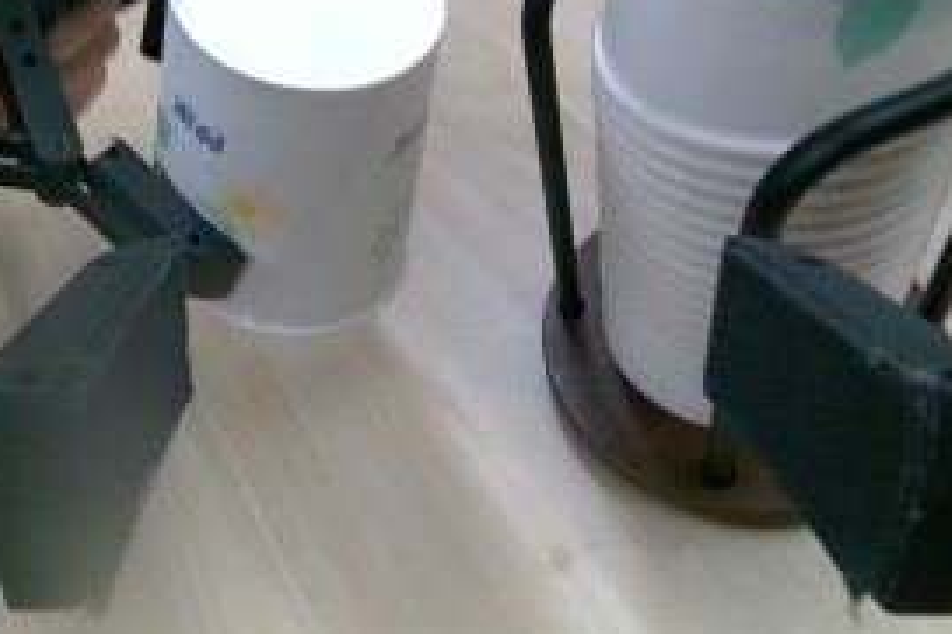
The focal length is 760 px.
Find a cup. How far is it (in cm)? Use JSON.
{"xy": [306, 12], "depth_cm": 14.9}
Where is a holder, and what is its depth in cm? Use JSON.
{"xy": [687, 460], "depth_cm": 19.6}
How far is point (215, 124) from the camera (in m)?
0.148
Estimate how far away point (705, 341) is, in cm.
17.6
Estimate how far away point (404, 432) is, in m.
0.235
